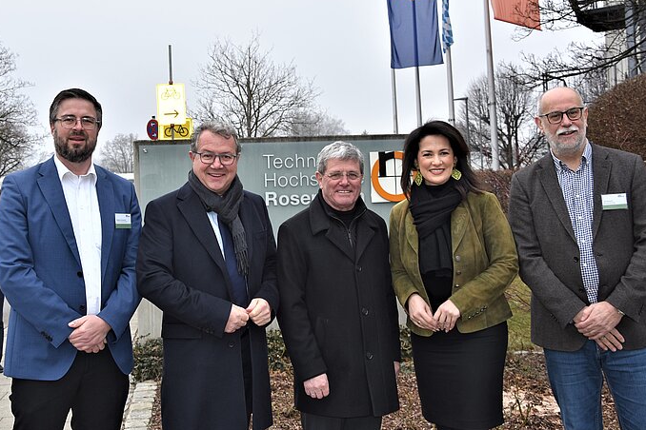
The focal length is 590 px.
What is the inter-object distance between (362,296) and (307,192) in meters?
5.37

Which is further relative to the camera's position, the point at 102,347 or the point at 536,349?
the point at 536,349

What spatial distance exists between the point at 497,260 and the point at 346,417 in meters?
1.20

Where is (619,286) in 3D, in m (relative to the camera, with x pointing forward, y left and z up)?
(3.16, -1.59, -0.39)

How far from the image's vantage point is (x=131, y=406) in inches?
228

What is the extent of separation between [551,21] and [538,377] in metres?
7.53

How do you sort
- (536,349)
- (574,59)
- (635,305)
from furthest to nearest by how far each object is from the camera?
1. (574,59)
2. (536,349)
3. (635,305)

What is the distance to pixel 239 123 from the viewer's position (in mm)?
23097

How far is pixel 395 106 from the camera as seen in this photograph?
81.6 feet

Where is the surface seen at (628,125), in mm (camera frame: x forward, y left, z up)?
(7564, -3926, 1157)

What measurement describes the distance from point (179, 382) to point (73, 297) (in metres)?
0.74

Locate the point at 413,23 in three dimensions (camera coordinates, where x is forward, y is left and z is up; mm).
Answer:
(16698, -2550, 5436)

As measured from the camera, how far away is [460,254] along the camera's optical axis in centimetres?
324

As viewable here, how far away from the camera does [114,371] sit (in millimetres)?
3319

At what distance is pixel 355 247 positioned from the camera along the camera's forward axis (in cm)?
332

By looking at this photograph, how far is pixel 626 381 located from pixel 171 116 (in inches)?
820

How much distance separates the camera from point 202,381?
10.5 ft

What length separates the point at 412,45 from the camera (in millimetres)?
16840

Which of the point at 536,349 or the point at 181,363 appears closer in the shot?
the point at 181,363

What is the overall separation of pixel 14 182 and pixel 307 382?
1.93m

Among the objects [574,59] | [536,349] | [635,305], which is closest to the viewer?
[635,305]

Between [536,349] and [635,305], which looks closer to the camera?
[635,305]

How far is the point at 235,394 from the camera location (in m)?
3.24
